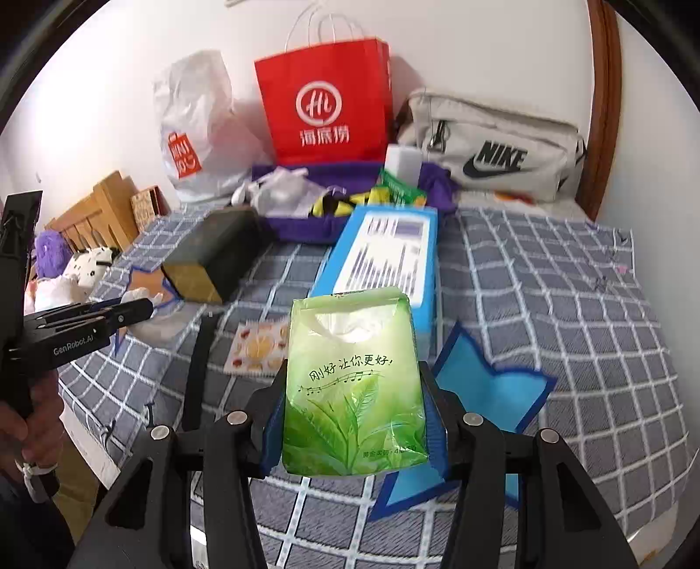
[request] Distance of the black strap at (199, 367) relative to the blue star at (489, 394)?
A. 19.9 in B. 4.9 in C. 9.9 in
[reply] C.
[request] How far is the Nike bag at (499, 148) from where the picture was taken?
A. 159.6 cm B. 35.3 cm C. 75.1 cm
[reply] B.
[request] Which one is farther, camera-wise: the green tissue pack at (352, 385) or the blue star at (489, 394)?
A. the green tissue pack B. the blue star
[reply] B.
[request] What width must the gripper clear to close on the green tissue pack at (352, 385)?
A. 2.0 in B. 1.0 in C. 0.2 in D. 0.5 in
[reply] A.
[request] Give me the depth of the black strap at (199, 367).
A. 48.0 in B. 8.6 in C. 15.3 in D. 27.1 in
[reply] B.
